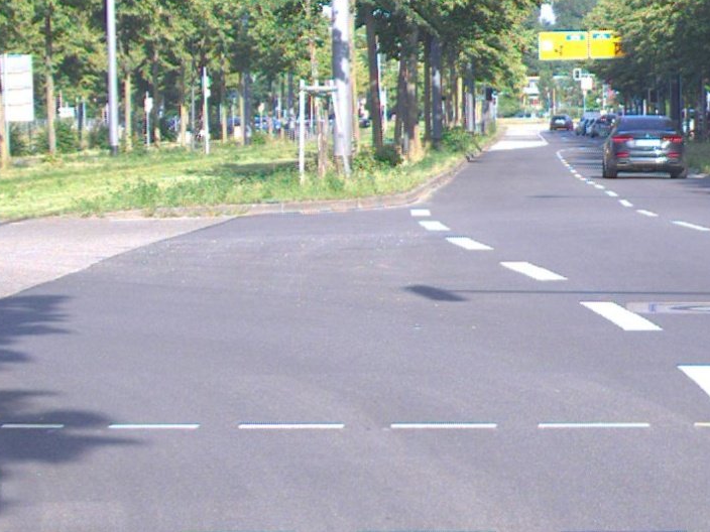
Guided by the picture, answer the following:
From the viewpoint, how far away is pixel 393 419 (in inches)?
651

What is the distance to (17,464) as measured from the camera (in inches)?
574

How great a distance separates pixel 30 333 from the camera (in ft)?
72.6

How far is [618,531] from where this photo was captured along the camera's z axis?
12.2 m

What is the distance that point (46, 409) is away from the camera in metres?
17.1

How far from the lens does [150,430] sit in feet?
52.6

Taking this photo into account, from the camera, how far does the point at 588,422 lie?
16222 millimetres
